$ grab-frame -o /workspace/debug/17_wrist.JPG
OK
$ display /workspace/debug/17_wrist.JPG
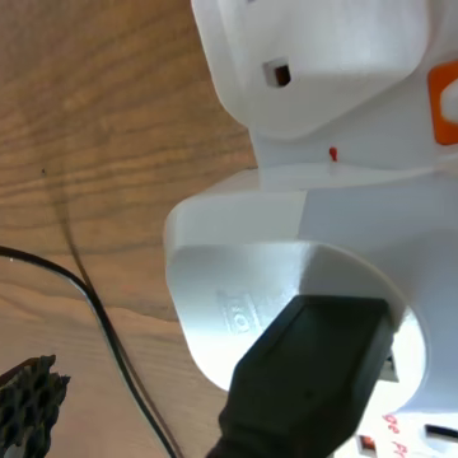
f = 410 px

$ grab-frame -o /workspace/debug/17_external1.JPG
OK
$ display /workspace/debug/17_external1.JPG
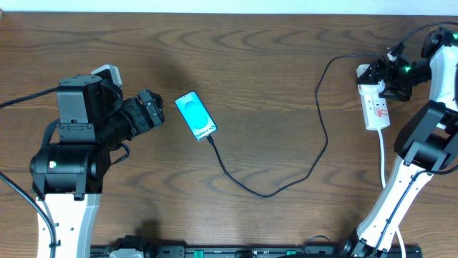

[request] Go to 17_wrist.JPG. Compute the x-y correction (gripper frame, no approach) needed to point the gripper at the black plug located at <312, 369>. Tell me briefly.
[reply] Correction is 0.4 inches to the right and 1.3 inches up.
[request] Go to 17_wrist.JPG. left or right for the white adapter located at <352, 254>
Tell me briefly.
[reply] Confirmed: right.
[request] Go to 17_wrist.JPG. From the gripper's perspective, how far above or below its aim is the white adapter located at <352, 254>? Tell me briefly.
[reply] Should be 1.6 inches up.
